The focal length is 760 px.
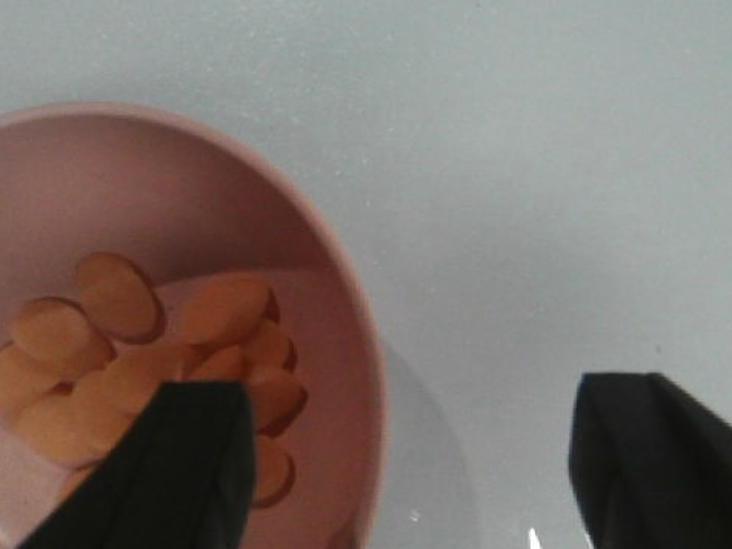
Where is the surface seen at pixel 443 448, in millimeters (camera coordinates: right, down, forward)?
(22, 48, 212)

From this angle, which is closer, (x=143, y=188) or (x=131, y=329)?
(x=143, y=188)

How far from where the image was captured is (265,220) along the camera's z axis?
7.15 inches

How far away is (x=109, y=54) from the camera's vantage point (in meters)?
0.233

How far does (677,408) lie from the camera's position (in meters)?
0.114

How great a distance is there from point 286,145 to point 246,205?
0.156 ft

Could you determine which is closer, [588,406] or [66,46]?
[588,406]

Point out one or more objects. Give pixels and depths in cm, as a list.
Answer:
- ham (139, 369): 20.9 cm

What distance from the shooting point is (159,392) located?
0.370 feet

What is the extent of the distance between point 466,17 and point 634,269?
89 millimetres

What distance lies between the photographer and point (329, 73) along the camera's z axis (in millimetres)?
223

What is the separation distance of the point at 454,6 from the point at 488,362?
0.106 m

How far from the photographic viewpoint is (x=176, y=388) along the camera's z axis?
11.3 cm

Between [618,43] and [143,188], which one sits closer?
[143,188]

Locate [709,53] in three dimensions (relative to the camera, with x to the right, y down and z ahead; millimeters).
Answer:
(100, -64, 214)

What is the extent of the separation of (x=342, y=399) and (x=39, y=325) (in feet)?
0.292

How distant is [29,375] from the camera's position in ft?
0.691

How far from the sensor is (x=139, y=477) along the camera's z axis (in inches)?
3.72
